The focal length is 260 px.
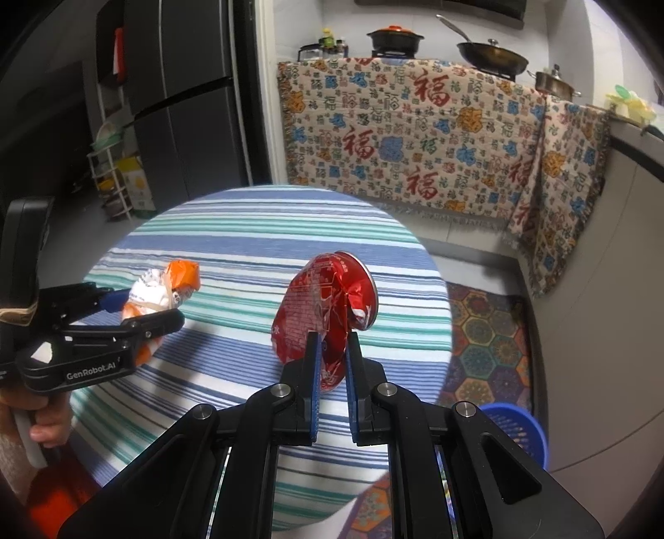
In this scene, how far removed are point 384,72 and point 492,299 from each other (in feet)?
3.117

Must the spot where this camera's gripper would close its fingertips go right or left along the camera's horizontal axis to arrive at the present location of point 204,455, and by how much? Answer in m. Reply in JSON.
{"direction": "left", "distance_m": 0.034}

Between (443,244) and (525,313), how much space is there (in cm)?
48.3

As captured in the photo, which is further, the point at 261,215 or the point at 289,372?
the point at 261,215

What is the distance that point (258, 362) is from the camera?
246 millimetres

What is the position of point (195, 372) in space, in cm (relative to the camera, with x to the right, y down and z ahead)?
(-14.3, 10.5, 23.0)

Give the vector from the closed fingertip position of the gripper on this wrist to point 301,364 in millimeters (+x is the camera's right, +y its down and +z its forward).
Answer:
(-12, -1, -35)

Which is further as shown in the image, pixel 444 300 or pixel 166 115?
pixel 166 115

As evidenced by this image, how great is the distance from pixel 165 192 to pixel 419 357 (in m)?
1.602

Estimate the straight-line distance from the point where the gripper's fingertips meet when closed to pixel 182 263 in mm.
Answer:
136

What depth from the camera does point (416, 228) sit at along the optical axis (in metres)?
1.027

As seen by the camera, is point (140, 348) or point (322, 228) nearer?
point (140, 348)

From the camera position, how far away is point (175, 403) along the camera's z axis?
19.9 centimetres

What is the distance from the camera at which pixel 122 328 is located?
0.110 m

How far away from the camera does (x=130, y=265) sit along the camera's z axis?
1.213 ft

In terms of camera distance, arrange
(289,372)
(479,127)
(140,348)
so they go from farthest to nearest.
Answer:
(479,127) → (140,348) → (289,372)

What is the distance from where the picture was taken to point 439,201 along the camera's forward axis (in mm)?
882

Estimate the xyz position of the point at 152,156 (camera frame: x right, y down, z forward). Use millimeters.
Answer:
(-1031, -688, 1101)

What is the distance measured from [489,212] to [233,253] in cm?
91.7

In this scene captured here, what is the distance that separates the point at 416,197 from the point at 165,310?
3.054 feet

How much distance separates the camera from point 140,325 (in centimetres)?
12.3

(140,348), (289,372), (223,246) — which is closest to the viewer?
(289,372)

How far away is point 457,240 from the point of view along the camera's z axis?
99.4cm

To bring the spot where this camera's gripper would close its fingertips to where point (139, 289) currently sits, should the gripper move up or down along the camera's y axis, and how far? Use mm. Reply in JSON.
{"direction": "up", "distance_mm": 25}

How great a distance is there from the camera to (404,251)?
387 mm

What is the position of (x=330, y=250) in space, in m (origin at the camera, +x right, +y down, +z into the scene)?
(0.001, -0.036, 0.389)
